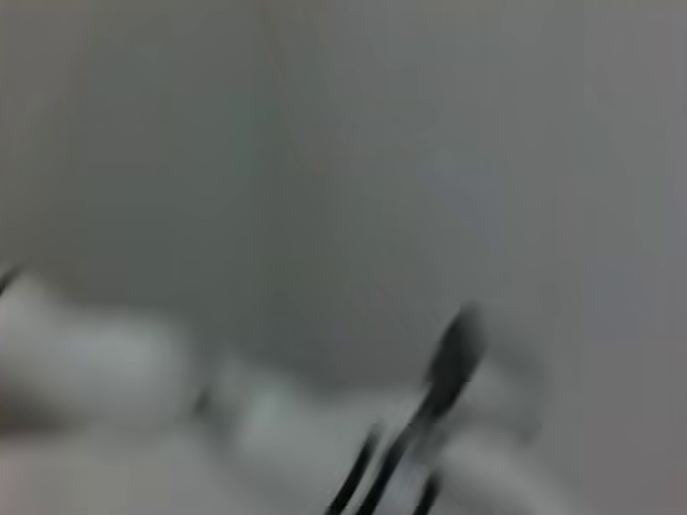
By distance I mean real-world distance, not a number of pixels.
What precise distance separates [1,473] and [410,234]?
1.693 feet

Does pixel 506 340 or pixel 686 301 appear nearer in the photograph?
pixel 686 301

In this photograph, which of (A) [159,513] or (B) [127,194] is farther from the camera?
(B) [127,194]

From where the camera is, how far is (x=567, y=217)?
68.9cm

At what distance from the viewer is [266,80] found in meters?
1.221

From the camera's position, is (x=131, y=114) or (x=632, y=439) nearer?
(x=632, y=439)

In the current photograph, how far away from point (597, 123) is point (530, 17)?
12.7cm

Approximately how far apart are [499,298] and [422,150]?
0.670ft

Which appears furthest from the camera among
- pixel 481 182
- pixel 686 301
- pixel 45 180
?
pixel 45 180

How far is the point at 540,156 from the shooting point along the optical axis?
71.0 centimetres

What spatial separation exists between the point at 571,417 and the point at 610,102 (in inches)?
11.64

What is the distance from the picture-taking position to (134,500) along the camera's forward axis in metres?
0.764

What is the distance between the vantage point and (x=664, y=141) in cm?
57.8

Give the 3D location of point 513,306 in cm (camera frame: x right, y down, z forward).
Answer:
(17.0, 4.9, 78.6)

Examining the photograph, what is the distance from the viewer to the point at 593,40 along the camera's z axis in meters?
0.630

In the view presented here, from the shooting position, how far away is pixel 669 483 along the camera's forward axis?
63.6cm

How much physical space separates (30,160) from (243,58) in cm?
35.2

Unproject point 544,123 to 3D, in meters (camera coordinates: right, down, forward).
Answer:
(0.180, -0.120, 0.699)

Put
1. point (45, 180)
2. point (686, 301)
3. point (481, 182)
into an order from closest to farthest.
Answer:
1. point (686, 301)
2. point (481, 182)
3. point (45, 180)

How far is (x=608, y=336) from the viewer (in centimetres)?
66.7

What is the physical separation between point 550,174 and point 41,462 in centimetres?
58.4

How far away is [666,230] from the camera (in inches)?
23.16

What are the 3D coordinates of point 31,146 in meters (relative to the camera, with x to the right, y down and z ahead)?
(-0.459, -0.164, 1.158)
